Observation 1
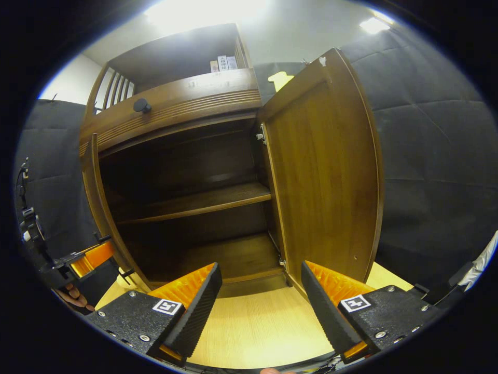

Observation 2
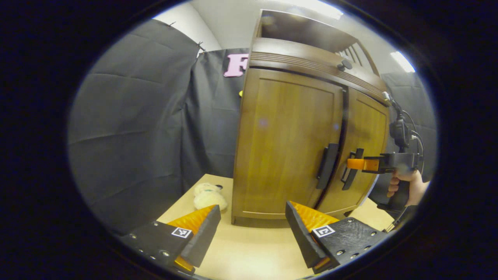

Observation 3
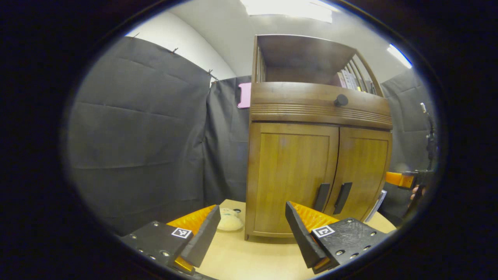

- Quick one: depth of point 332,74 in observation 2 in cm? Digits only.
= 21.6
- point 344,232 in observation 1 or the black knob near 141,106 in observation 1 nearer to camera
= point 344,232 in observation 1
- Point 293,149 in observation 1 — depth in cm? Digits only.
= 24.3
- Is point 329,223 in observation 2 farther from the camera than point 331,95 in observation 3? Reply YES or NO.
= NO
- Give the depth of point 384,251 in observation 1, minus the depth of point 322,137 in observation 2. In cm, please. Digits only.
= 31.3
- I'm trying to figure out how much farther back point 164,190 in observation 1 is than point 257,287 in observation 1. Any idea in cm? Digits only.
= 20.5
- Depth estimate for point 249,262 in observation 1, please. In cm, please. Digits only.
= 54.3
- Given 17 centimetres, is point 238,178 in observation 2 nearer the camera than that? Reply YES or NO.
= NO
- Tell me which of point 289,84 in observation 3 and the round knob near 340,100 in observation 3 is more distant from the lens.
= point 289,84 in observation 3
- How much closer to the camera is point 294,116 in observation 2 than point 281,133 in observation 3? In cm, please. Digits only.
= 11.0
